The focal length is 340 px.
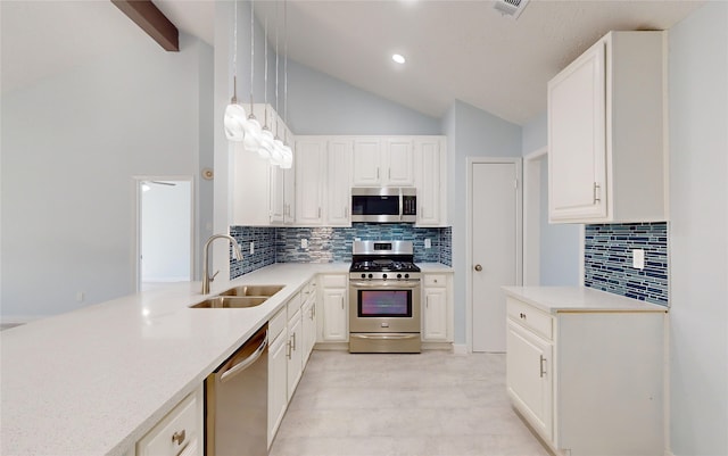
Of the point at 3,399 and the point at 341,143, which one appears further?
the point at 341,143

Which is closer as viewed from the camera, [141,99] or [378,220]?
[378,220]

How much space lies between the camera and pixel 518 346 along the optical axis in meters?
2.28

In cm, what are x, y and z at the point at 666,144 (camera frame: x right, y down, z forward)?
(163, -45, 184)

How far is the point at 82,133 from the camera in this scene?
4809 mm

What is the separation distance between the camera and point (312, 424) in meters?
2.32

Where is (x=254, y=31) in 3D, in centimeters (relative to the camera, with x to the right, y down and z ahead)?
(-107, -191, 331)

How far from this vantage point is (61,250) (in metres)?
4.81

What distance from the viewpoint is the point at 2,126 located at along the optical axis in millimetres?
4809

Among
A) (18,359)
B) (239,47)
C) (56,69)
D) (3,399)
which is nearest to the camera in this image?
(3,399)

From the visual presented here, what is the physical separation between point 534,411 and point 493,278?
1754 mm

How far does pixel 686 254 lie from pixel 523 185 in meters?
1.98

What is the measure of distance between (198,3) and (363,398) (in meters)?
4.39

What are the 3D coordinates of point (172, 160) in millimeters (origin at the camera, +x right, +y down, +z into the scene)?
(-2697, -944, 4789)

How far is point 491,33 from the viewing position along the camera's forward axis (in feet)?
7.88

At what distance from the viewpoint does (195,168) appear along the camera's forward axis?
477 centimetres

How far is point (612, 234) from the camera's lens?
228 centimetres

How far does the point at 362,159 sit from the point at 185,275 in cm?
532

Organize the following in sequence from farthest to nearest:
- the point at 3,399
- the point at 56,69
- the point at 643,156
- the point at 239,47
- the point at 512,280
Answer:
1. the point at 56,69
2. the point at 512,280
3. the point at 239,47
4. the point at 643,156
5. the point at 3,399

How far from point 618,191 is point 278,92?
12.1ft

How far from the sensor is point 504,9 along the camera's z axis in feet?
6.67

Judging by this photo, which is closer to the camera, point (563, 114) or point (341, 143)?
point (563, 114)

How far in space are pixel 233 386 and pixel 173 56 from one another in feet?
16.5
